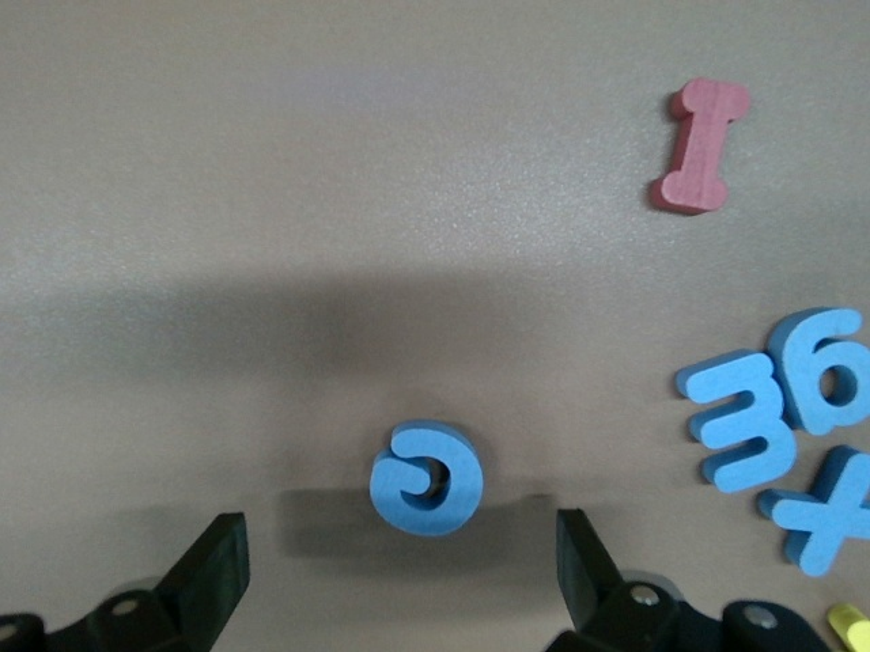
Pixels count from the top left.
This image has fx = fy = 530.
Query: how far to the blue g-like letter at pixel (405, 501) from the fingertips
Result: About 0.8 in.
